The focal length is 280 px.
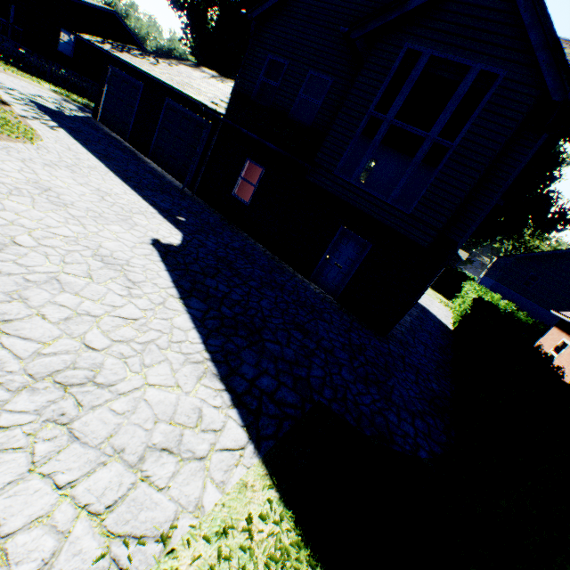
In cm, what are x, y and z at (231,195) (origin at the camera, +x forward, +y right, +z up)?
(1190, -225, 374)

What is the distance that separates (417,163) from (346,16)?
19.2ft

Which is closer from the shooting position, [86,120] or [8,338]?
[8,338]

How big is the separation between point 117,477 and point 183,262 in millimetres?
4899

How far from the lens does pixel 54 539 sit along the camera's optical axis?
210 cm

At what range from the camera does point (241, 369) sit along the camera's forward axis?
4.64 m

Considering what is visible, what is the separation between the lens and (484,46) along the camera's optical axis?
253 inches

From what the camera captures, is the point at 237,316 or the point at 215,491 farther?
the point at 237,316

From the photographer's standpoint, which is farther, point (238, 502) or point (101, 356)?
point (101, 356)

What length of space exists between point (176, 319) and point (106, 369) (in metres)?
1.54

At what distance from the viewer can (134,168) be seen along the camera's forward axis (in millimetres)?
11664

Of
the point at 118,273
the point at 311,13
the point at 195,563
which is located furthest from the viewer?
the point at 311,13

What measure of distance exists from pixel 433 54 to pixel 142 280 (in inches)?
335

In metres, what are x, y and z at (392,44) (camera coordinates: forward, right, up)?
(7.39, 2.78, 6.22)

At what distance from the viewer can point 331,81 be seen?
30.7 feet

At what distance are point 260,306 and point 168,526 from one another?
4.63 metres

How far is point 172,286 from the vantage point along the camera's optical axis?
5.70 m

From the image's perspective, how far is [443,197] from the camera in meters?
7.04

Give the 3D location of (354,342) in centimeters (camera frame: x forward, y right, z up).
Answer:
(771, 187, -155)

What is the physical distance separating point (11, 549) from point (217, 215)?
36.4 ft

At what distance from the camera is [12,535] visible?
79.4 inches

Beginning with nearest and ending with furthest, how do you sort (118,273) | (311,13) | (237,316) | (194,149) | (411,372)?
(118,273), (237,316), (411,372), (311,13), (194,149)

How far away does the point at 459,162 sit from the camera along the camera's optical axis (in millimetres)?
6824
